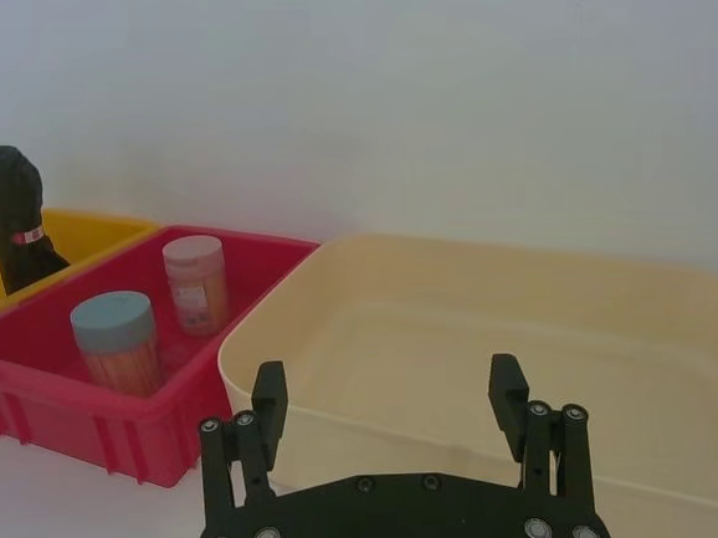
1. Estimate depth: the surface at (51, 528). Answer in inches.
Around 11.1in.
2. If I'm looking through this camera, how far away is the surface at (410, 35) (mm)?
Around 384mm.
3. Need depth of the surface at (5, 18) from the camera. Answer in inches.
Around 19.5in.
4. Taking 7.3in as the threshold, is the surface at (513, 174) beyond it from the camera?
Yes.
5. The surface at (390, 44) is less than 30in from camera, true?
Yes.
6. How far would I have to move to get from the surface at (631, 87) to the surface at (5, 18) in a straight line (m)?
Around 0.586m.
